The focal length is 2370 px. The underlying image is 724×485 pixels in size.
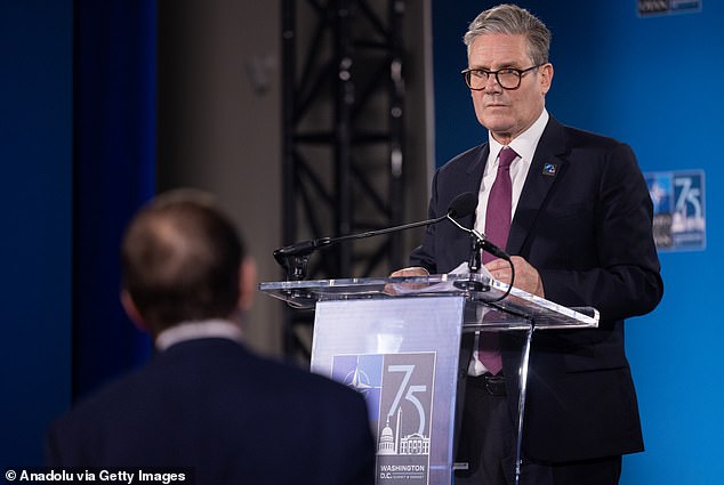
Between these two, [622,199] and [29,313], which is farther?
[29,313]

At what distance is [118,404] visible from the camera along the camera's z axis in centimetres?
281

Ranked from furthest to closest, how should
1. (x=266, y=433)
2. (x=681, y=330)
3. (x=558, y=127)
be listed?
1. (x=681, y=330)
2. (x=558, y=127)
3. (x=266, y=433)

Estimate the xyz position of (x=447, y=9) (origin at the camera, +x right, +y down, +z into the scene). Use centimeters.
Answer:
(40, -109, 1105)

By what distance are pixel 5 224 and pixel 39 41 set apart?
0.89 m

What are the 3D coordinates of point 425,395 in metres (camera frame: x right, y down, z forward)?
(0.12, 0.28, 4.32)

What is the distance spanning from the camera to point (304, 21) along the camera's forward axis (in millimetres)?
13359

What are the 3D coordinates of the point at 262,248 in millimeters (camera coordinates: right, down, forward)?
(-560, 32, 13266)

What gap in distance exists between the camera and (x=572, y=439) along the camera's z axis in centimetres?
490

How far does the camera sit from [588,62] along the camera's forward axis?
9.94 meters

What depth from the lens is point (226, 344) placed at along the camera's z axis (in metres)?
2.84

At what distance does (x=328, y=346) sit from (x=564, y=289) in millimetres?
594

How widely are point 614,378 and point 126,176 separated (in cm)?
619

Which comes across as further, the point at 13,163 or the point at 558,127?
the point at 13,163

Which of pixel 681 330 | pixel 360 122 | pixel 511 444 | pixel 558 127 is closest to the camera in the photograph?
pixel 511 444

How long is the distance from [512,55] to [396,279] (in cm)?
129

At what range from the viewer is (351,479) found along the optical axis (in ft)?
9.24

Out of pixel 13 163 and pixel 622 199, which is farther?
pixel 13 163

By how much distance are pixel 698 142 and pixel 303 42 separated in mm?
4378

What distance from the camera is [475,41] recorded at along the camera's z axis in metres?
5.70

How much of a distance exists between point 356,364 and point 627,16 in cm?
553

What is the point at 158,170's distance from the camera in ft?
44.0

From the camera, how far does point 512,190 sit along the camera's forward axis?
17.7 ft
